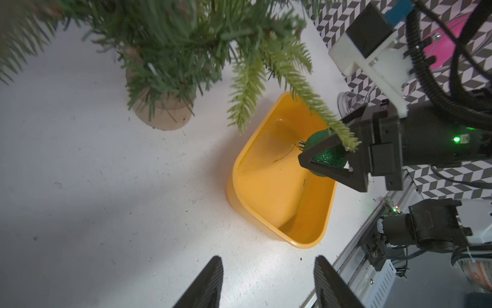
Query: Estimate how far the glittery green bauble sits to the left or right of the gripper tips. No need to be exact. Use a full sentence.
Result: The left/right gap between the gripper fingers and the glittery green bauble measures 0.09 m right.
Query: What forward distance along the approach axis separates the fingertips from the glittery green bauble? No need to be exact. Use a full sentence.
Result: Depth-wise, along the approach, the glittery green bauble lies in front of the fingers by 0.12 m.
